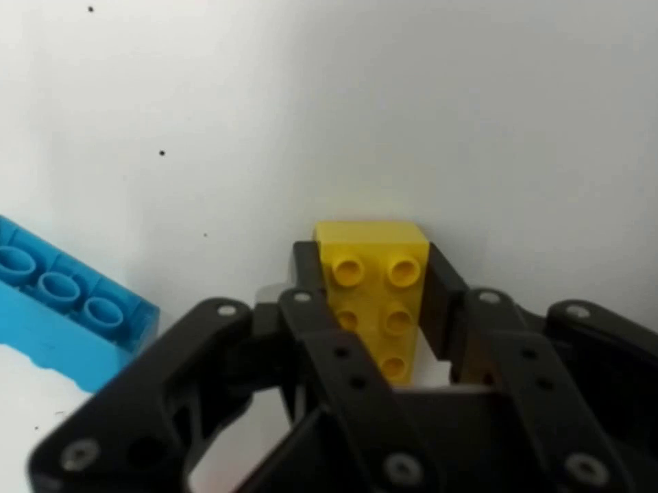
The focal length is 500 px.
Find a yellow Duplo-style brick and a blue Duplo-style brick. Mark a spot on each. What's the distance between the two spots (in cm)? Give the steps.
Yellow Duplo-style brick: pixel (371, 236), depth ≈ 15.4 cm
Blue Duplo-style brick: pixel (25, 326), depth ≈ 15.1 cm
Difference across the image ≈ 10.8 cm
Depth difference = 15.4 - 15.1 = 0.3 cm
Straight-line distance = √(difference across the image² + depth difference²) = √(10.8² + 0.3²) = 10.8 cm
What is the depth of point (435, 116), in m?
0.15
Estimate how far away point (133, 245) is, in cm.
17.5
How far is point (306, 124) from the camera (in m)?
0.16
